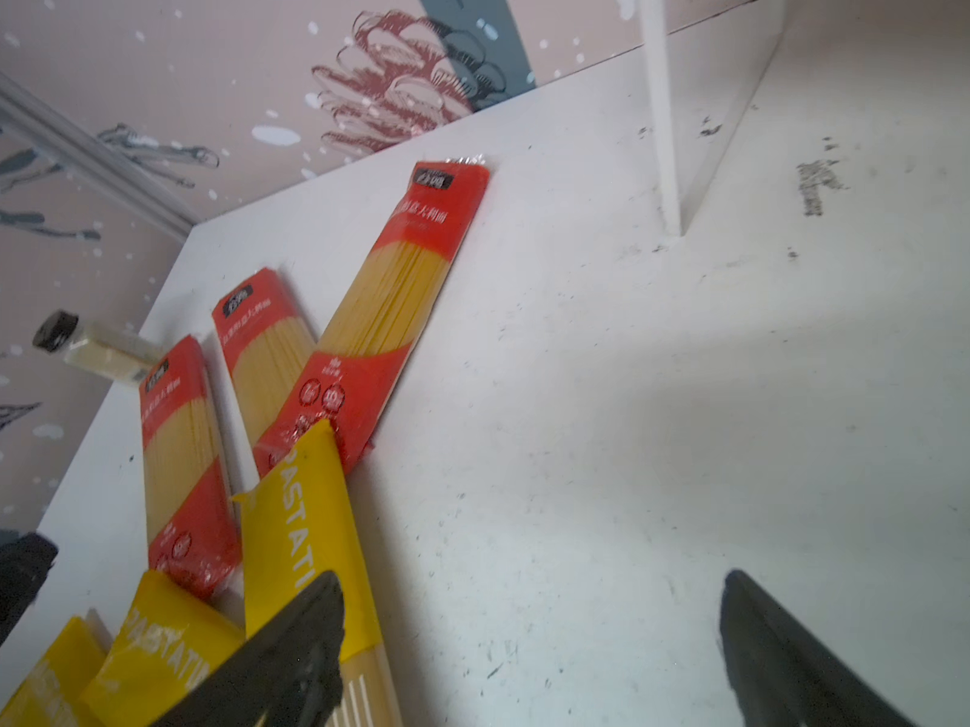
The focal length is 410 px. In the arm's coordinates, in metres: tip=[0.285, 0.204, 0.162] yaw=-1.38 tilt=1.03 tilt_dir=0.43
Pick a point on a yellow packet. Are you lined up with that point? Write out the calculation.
Yellow packet: at (177, 640)
Spot straight below the gripper: (636, 598)
Offset right in the image ≈ -0.320 m
Offset up in the image ≈ -0.022 m
Image right, in the arm's axes = (cos(yaw), sin(yaw)) = (cos(-1.38), sin(-1.38)) = (0.190, -0.982)
Image up, in the arm's axes = (-sin(yaw), cos(yaw)) = (0.982, 0.190)
Move = offset right · image right + offset up · image up = -0.320 · (0.190, -0.982) + (-0.022) · (0.982, 0.190) = (-0.082, 0.310) m
Target = tip + move = (0.285, 0.204) + (-0.082, 0.310) = (0.203, 0.514) m
Length of the move = √((-0.082)² + 0.310²) = 0.321 m
Lined up (within 0.02 m)? 0.321 ≥ 0.02, so no
